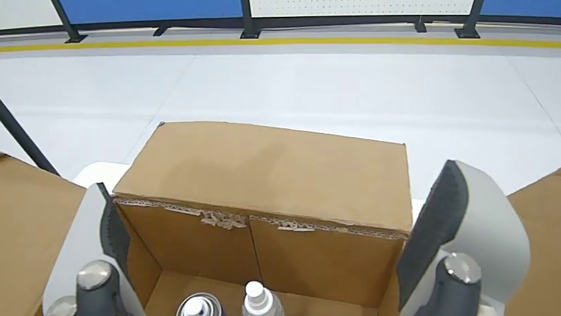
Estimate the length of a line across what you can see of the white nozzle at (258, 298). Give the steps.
Actual size ≈ 2.9 cm
Edge pixels: (258, 281), (258, 314)
Size in the image = 314 − 281 = 33 px
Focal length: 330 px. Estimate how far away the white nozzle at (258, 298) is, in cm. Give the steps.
Depth = focal length × actual size ÷ size in the image = 330 × 2.9 ÷ 33 = 29.0 cm
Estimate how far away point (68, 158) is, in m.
1.541
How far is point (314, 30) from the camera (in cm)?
225.1
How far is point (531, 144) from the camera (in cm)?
138.0
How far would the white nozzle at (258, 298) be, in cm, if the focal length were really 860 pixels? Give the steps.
Depth = focal length × actual size ÷ size in the image = 860 × 2.9 ÷ 33 = 75.6 cm
